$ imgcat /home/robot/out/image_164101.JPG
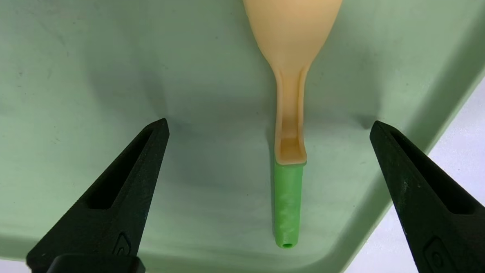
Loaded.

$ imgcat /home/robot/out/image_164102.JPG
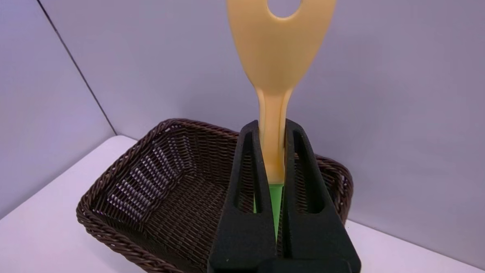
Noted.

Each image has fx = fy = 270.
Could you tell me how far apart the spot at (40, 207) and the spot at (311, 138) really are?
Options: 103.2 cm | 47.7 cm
47.7 cm
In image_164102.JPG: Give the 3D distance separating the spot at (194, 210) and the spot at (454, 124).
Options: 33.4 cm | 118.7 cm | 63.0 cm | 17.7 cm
33.4 cm
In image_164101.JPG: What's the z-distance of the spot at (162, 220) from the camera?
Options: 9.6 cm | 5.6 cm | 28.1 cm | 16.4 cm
16.4 cm
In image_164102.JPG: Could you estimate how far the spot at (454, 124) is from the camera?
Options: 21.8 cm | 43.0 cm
21.8 cm
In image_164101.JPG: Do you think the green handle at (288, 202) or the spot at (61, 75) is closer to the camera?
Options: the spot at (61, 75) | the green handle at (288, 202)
the spot at (61, 75)
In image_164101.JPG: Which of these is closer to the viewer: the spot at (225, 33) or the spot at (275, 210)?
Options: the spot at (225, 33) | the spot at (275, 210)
the spot at (225, 33)
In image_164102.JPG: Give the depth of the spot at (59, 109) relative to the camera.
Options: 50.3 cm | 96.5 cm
50.3 cm
